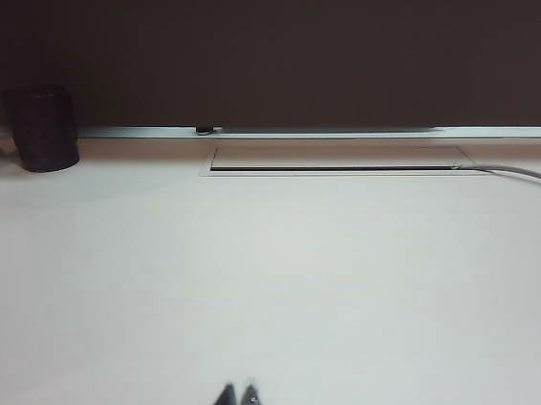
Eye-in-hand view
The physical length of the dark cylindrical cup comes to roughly 11.1 centimetres.
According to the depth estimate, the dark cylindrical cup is 55.6 centimetres from the camera.
